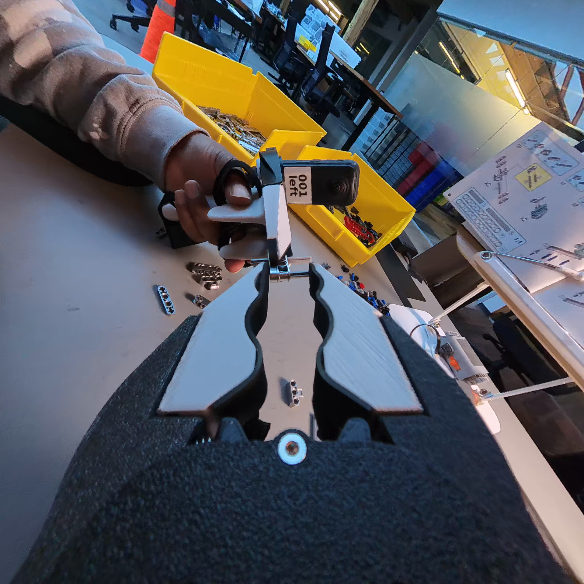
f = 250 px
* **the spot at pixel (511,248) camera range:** 31.7 cm
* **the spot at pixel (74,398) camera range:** 15.2 cm
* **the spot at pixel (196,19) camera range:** 195.4 cm
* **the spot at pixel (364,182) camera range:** 63.1 cm
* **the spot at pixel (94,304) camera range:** 18.9 cm
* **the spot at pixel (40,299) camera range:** 17.2 cm
